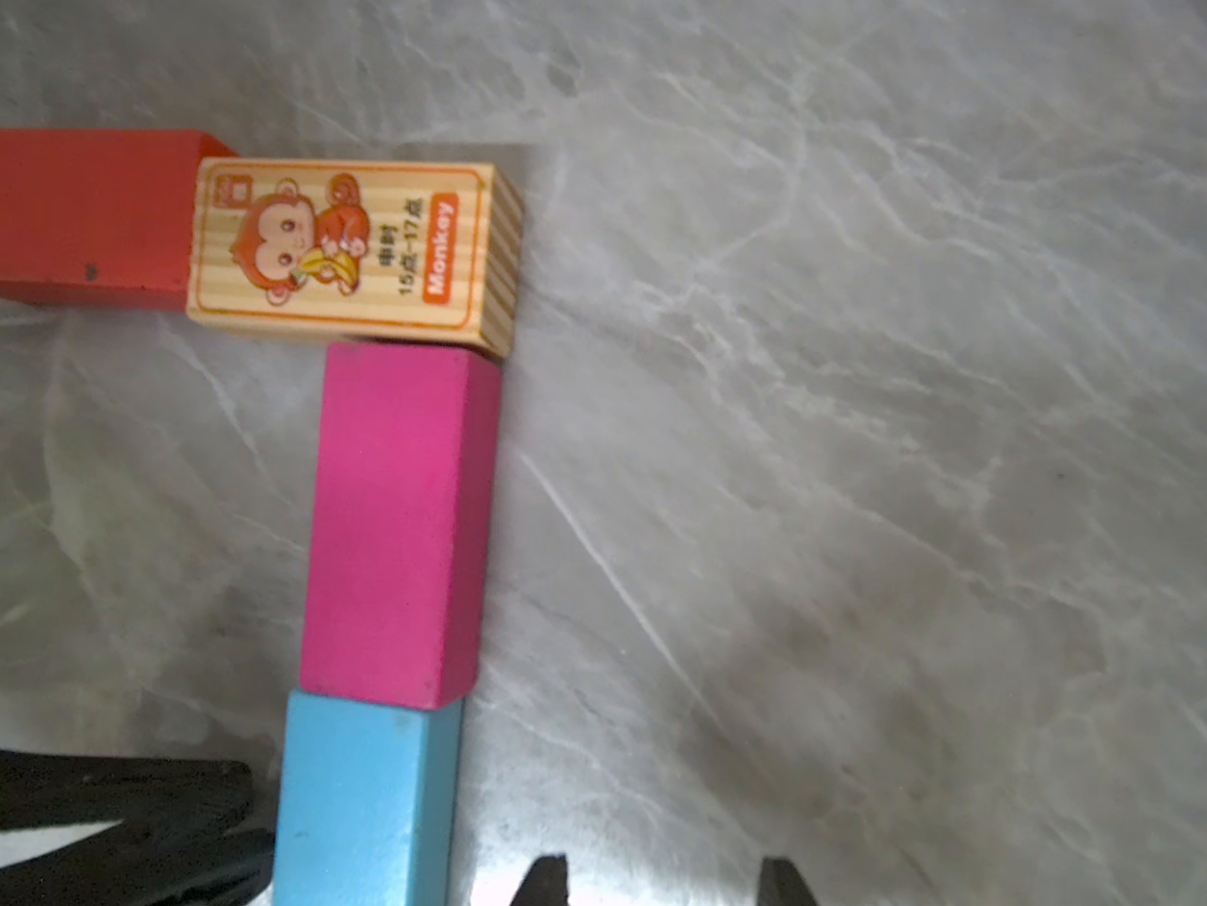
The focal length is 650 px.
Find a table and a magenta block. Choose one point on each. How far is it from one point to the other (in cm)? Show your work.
Table: pixel (1045, 452), depth ≈ 11.3 cm
Magenta block: pixel (401, 521), depth ≈ 11.7 cm
Gap in the image plane ≈ 11.4 cm
Depth gap = 11.7 - 11.3 = 0.4 cm
Total distance = √(gap in the image plane² + depth gap²) = √(11.4² + 0.4²) = 11.4 cm
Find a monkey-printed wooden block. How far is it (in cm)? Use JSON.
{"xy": [345, 250], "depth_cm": 11.9}
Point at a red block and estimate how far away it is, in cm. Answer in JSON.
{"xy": [66, 216], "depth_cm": 12.9}
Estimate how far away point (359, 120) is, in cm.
13.5
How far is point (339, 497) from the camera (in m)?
0.119
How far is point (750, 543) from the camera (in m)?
0.121
